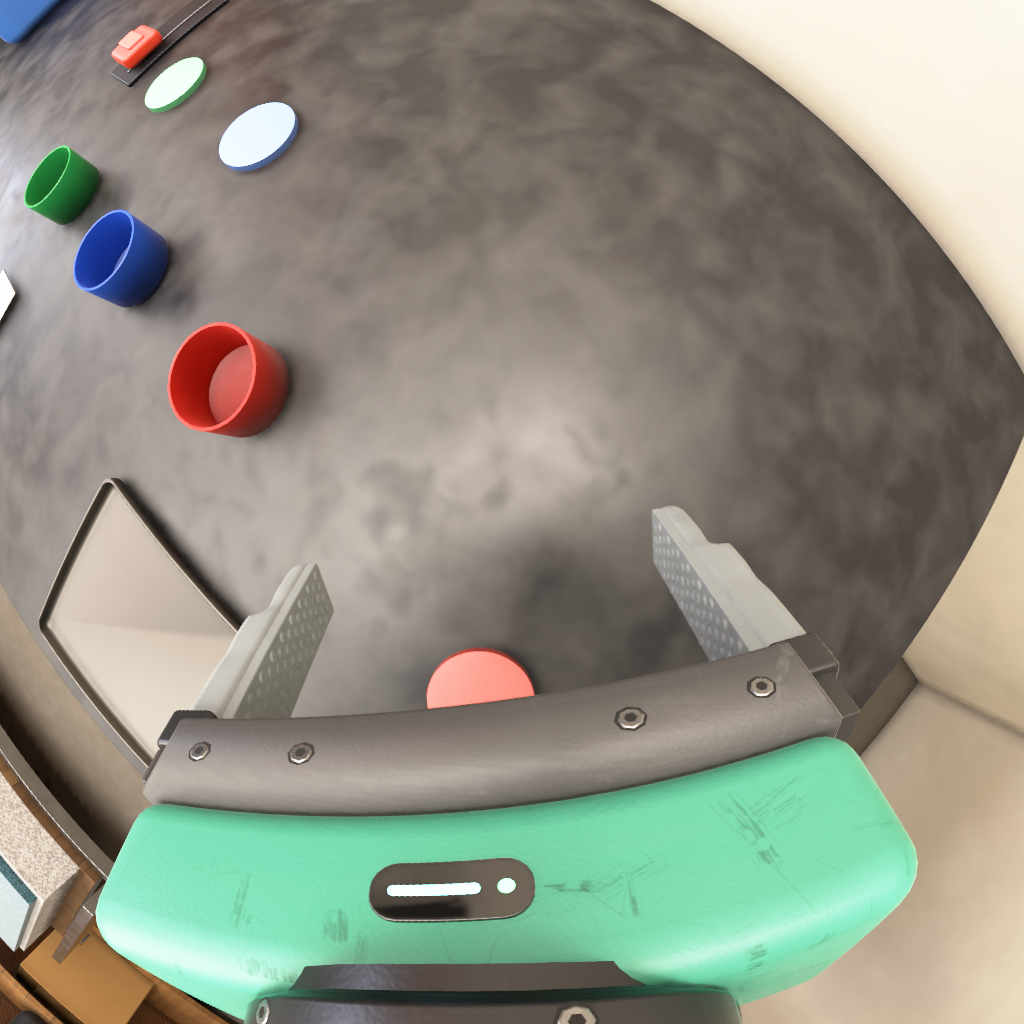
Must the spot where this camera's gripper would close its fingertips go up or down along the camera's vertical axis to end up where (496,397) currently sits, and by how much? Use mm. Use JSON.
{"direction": "up", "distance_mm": 80}

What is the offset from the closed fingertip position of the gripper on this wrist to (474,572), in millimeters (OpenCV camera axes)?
(-12, 17, 118)

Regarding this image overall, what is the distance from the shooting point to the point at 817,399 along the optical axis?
27.6 centimetres

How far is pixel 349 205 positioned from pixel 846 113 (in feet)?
1.23

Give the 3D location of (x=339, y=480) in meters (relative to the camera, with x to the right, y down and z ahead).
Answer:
(-0.099, -0.018, 0.279)

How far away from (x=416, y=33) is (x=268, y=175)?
0.17 m

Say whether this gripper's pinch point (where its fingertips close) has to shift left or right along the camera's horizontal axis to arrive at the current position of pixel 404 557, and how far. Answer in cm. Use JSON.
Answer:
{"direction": "left", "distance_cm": 5.2}

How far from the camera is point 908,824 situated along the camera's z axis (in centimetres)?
76.5

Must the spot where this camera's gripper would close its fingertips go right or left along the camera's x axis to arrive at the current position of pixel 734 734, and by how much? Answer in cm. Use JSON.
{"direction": "right", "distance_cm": 3.9}

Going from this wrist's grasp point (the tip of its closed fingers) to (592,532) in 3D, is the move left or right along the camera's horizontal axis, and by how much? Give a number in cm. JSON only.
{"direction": "right", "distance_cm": 5.3}

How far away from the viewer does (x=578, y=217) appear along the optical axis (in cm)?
27.1

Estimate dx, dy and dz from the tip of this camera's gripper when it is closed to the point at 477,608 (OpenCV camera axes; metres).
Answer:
(-0.011, 0.037, 0.118)

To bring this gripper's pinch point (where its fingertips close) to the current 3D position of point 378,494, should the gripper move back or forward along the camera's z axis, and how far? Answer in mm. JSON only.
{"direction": "forward", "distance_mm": 116}

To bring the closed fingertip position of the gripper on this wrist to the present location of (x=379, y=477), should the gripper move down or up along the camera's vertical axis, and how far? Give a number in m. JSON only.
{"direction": "up", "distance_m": 0.036}

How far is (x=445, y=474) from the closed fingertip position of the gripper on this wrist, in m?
0.12

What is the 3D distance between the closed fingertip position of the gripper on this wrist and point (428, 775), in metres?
0.10

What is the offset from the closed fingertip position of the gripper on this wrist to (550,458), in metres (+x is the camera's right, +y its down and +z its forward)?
(0.030, -0.046, 0.115)

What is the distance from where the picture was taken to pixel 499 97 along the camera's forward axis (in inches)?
10.50

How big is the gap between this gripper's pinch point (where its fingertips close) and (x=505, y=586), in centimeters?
12.1

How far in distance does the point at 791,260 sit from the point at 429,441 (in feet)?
0.86
